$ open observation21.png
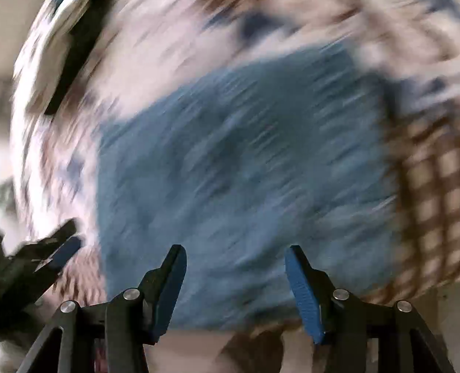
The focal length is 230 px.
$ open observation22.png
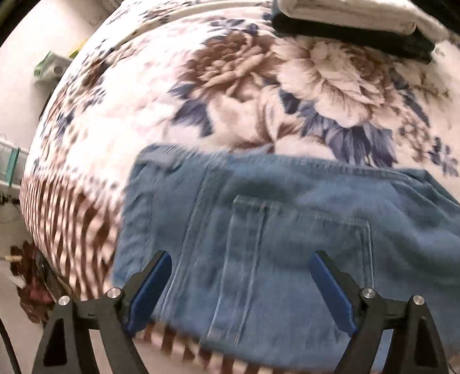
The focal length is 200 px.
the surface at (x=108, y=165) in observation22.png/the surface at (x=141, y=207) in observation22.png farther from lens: the surface at (x=108, y=165) in observation22.png
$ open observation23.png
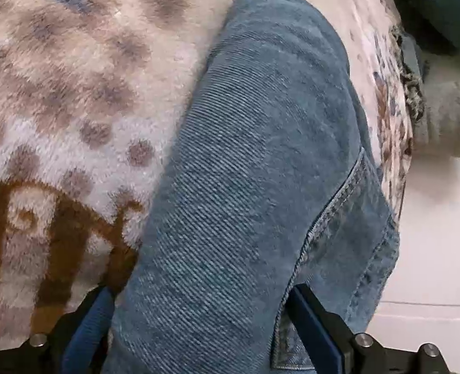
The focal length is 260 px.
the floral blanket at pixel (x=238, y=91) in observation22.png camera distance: 200 mm
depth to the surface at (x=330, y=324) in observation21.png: 63 mm
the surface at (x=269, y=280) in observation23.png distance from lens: 91 mm
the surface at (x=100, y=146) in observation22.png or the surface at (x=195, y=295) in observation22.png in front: the surface at (x=195, y=295) in observation22.png
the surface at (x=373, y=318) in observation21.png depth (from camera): 62 mm
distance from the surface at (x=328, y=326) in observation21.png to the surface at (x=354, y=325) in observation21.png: 9 mm
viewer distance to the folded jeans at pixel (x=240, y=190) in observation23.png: 89 mm
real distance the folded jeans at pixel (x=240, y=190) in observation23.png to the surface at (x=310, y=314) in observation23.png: 55 mm
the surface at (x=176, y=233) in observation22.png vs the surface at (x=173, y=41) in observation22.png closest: the surface at (x=176, y=233) in observation22.png
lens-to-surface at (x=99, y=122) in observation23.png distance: 90 mm
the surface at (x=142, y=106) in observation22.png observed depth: 231 mm
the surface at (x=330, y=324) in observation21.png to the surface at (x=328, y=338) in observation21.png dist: 6 mm
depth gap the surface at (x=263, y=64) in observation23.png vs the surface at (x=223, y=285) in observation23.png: 24 mm
